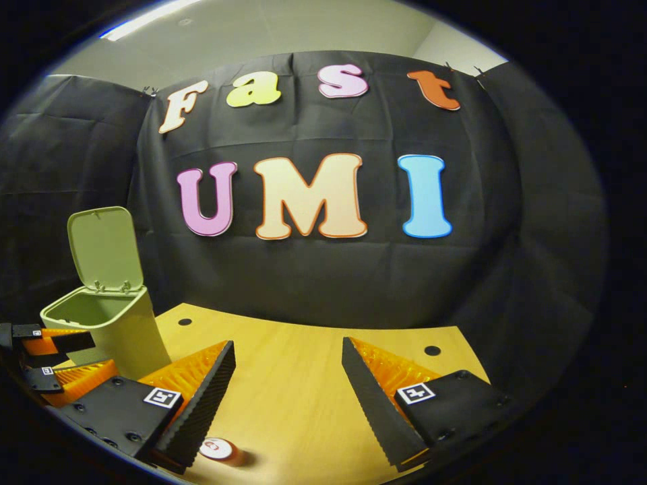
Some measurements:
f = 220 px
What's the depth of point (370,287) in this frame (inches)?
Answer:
Its depth is about 27.3 in.
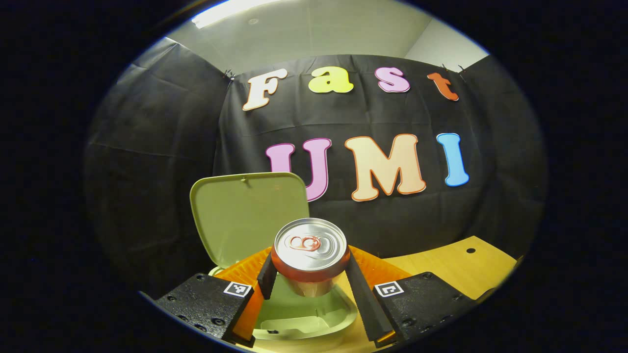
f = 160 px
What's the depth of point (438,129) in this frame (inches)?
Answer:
Its depth is about 20.4 in.
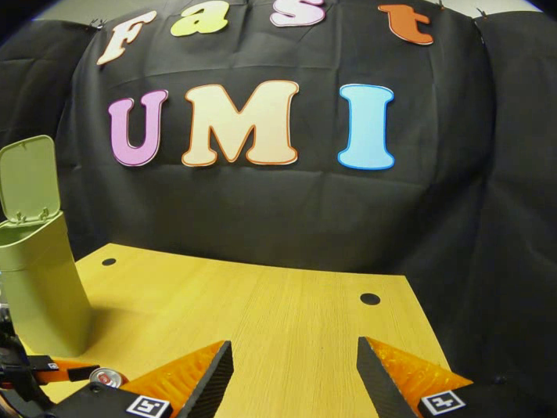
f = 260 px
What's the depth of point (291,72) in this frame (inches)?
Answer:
Its depth is about 26.8 in.
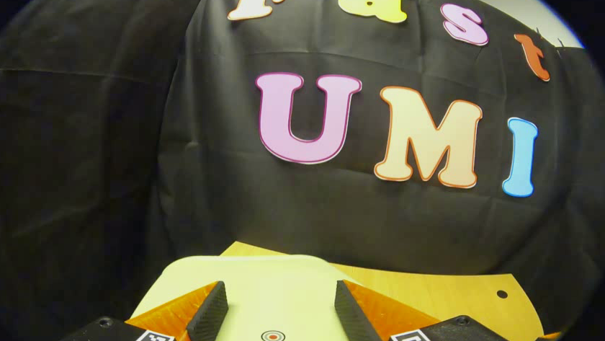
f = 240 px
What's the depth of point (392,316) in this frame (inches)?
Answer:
Its depth is about 3.4 in.
